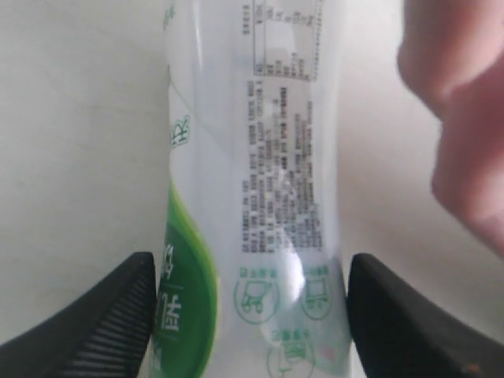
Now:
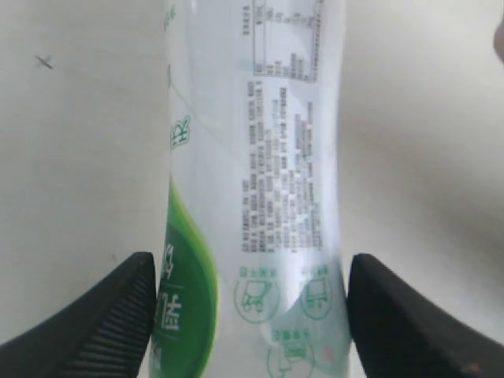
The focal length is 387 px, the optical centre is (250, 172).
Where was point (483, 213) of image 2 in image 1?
[455, 240]
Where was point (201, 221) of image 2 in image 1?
moved
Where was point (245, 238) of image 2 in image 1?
moved
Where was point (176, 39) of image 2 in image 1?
moved
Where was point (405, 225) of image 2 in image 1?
hidden
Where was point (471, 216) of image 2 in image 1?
[441, 246]
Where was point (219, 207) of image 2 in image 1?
moved
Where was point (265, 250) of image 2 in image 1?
moved
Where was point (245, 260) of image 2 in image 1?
moved
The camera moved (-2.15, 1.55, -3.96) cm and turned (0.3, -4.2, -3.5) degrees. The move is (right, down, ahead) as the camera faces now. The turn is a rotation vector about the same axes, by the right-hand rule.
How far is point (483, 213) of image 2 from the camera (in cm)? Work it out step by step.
Same point in image 1: (455, 240)
Lens distortion: small
Corrected for the turn = (455, 240) rotated by (-0.3, 4.2, 3.5) degrees = (488, 259)
Disparity in y = 259 - 213 = 46 px
Pixels from centre = 259 - 172 = 87 px
Depth = (focal length × move down - pixels from centre × move ahead) / disparity = (387 × 1.55 - 87 × (-3.96)) / 46 = (599.85 - (-344.52)) / 46 = 944.37 / 46 = 20.5 cm
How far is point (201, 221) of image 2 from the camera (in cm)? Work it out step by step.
Same point in image 1: it moved, so can't triangulate
Depth ≈ 9.2 cm
